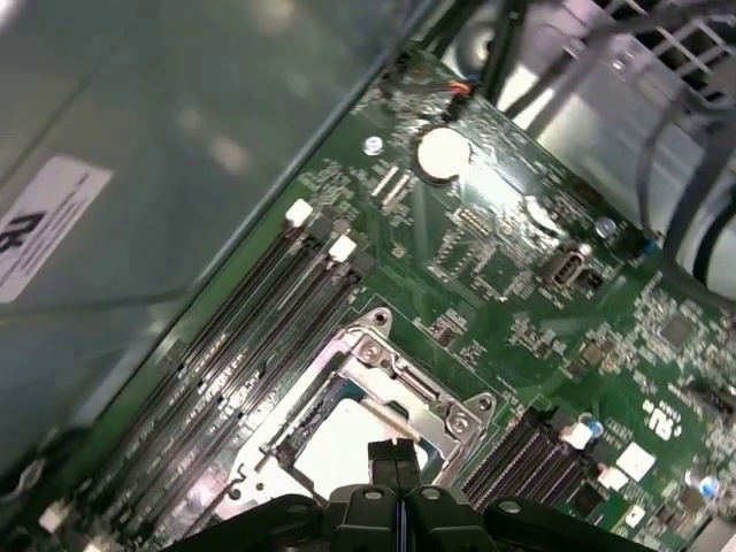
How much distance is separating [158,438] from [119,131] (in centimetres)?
14.7

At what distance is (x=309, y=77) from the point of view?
134 mm

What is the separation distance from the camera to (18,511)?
183 millimetres

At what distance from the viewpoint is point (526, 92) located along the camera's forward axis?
199 mm

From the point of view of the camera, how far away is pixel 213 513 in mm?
186

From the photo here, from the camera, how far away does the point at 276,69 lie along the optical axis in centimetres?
11.2

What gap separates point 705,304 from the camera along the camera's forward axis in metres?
0.189

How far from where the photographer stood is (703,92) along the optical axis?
7.48 inches

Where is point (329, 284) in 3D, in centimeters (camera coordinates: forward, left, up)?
(18.2, 1.4, -0.2)

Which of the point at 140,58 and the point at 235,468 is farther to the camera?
the point at 235,468

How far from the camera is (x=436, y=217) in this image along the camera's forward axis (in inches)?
7.29

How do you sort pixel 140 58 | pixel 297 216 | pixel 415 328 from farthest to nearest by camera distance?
pixel 415 328 > pixel 297 216 > pixel 140 58

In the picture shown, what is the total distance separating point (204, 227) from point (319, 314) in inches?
2.34

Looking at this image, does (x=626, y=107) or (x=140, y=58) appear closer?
(x=140, y=58)

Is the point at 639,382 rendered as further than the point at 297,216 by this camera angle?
Yes

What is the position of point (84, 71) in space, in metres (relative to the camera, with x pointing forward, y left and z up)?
(0.061, 0.038, 0.028)

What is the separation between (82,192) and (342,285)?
0.371ft

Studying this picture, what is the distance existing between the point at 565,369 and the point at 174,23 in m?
0.181

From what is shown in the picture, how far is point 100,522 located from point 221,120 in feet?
0.537

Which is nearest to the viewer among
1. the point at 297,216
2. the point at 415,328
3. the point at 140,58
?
the point at 140,58

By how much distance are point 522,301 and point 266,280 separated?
0.343 ft

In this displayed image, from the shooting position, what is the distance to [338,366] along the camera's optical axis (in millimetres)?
183

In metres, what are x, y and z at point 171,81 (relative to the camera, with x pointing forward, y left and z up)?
(0.079, 0.034, 0.035)
